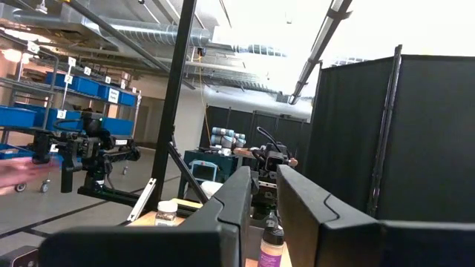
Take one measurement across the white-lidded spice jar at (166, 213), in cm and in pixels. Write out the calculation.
Physical span ≈ 4.4 cm
Opposite edges: (156, 212), (175, 215)
Span in pixels = √((175 - 156)² + (215 - 212)²) = 19 px
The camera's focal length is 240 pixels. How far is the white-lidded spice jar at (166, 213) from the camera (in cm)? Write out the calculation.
Depth = focal length · physical span / span in pixels = 240 · 4.4 / 19 = 55.6 cm
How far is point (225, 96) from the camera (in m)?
5.531
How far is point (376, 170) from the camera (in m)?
1.310
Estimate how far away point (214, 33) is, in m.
4.014
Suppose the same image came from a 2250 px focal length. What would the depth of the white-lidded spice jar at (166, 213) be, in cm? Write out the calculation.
Depth = focal length · physical span / span in pixels = 2250 · 4.4 / 19 = 521.1 cm
